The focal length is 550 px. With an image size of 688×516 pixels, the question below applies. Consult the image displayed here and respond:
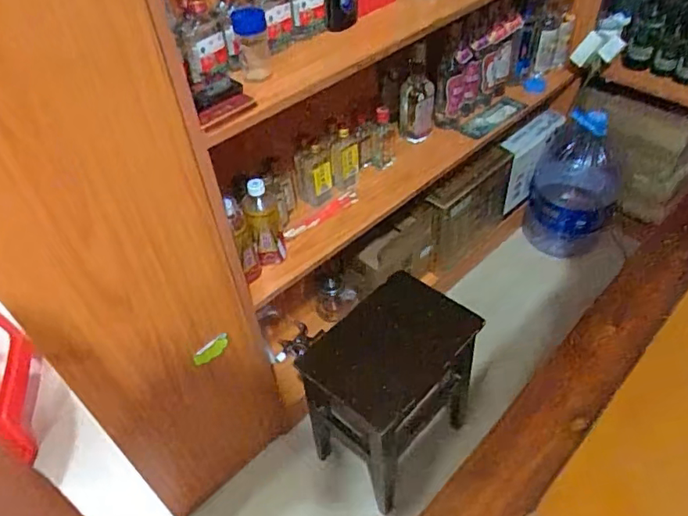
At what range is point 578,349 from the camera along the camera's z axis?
23.54 inches

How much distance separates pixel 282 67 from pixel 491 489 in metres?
0.686

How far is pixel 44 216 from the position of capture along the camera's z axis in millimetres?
720

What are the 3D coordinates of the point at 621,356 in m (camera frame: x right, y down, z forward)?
(0.299, 0.106, 0.590)

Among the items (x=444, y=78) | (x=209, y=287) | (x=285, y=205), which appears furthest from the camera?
(x=444, y=78)

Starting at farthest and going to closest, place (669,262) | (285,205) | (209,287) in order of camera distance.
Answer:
(285,205) → (209,287) → (669,262)

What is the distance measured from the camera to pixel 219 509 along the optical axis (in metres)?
1.269

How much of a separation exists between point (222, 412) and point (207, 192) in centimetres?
52.6

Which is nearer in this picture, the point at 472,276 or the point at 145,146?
the point at 145,146

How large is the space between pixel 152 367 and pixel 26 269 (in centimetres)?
30.4

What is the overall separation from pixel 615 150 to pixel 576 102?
19.4cm

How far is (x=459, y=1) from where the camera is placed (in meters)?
1.130

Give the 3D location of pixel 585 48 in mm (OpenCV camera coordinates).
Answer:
(697, -604, 1577)

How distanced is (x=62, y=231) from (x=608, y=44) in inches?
59.10

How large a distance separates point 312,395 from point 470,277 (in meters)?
0.814

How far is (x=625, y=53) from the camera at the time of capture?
1692 millimetres

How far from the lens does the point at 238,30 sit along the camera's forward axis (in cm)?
86.3

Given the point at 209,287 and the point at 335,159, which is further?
the point at 335,159

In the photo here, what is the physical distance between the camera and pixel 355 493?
1269 millimetres

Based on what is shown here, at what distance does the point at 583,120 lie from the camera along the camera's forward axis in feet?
5.069

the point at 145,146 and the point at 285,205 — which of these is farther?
the point at 285,205

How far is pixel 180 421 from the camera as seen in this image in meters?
1.086

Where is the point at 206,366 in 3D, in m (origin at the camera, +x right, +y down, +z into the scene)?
(-0.270, 0.212, 1.071)
